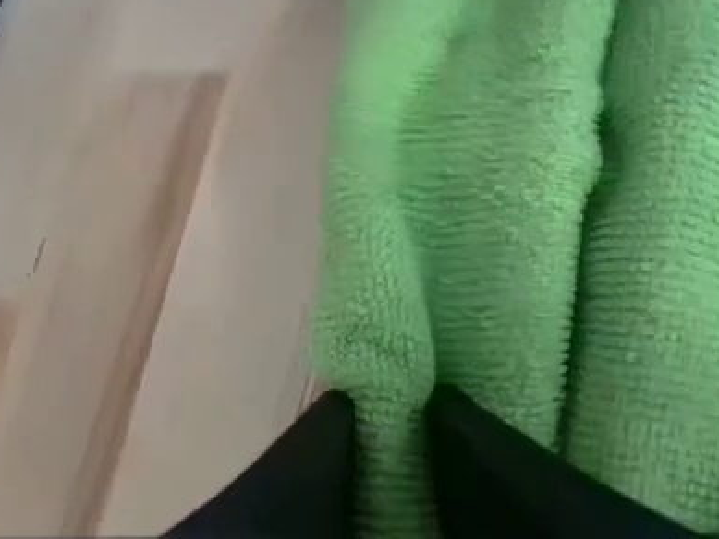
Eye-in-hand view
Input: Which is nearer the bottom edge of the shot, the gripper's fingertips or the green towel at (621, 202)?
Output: the gripper's fingertips
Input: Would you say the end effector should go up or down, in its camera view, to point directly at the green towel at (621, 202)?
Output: up
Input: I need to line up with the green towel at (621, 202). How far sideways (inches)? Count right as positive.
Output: 1.7
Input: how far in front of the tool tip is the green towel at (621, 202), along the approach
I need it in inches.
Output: 0.6
